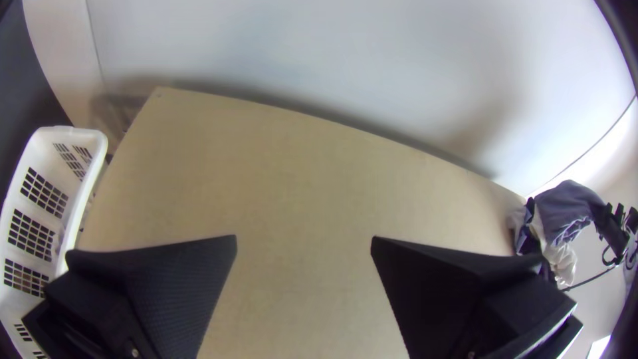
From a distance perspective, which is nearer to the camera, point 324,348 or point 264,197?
point 324,348

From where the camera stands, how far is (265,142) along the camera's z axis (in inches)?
15.43

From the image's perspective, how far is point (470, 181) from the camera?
19.29 inches

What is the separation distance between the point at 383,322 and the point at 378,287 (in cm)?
5.9

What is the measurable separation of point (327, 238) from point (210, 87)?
19.08 inches

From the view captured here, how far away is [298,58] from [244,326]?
0.51 m

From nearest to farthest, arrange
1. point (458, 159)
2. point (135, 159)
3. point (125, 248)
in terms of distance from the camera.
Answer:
point (125, 248)
point (135, 159)
point (458, 159)

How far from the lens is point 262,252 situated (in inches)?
12.12

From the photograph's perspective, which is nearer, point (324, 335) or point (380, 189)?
point (324, 335)

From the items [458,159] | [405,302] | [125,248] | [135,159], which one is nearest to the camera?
[405,302]

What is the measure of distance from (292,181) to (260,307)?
0.20 metres

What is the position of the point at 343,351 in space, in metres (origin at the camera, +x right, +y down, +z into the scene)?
(0.058, 0.241, 0.263)

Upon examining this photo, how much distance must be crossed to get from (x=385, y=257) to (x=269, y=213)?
0.26 m

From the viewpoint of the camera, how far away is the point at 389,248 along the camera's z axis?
8.6 centimetres

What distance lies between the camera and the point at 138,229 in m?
0.28

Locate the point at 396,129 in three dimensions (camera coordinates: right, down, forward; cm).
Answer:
(26.5, -15.3, 60.1)

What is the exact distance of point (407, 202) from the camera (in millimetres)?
405

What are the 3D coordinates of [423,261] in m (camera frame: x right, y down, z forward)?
(0.040, 0.026, 0.065)

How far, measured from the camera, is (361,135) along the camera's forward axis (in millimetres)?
454

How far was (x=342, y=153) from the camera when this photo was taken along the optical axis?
41.9 cm

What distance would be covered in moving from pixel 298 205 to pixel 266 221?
5.5 centimetres

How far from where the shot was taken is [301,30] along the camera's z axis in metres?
0.39

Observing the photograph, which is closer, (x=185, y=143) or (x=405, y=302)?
(x=405, y=302)
